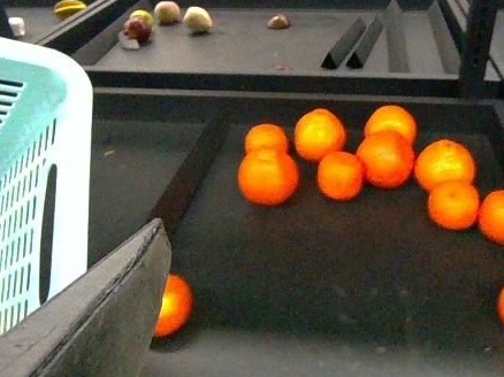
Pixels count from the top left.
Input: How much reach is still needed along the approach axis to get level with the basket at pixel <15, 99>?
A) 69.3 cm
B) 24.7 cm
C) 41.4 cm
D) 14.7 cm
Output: B
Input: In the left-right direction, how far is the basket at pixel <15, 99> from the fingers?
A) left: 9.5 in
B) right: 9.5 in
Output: A
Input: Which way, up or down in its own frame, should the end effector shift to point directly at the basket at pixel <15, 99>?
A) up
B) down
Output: B
